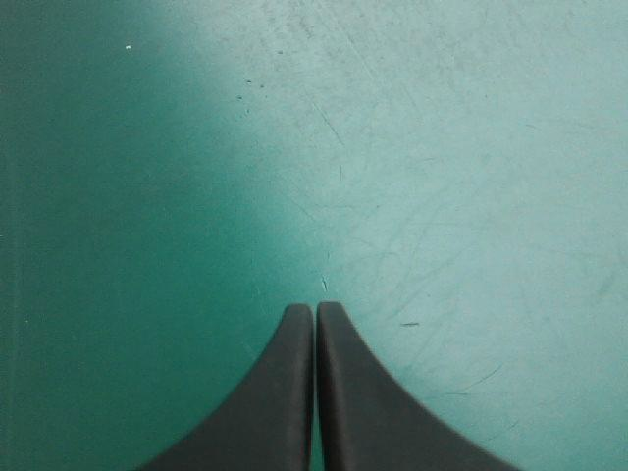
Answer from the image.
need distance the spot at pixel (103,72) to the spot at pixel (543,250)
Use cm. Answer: about 28.9 cm
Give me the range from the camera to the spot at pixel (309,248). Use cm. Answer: about 27.4 cm
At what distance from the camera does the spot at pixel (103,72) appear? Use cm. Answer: about 32.1 cm
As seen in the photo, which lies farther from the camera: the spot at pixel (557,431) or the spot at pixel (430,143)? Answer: the spot at pixel (430,143)
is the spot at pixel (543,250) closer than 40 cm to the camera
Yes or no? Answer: yes
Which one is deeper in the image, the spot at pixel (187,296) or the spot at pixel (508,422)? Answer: the spot at pixel (187,296)
